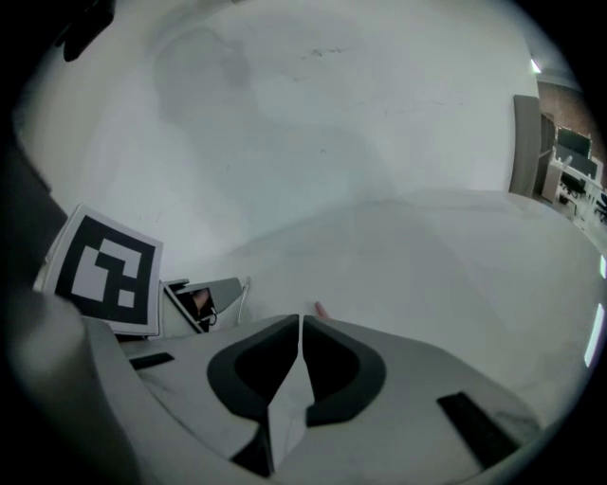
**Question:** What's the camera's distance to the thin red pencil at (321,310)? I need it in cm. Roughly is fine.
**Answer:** 15 centimetres

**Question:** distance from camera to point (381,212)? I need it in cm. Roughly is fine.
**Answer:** 24 centimetres

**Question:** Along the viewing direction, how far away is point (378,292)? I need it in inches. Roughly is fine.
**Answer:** 6 inches

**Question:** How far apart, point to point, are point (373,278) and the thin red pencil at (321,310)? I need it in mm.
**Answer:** 70 millimetres

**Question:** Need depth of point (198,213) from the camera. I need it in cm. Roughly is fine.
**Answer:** 28 centimetres

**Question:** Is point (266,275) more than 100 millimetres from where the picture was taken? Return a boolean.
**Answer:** true

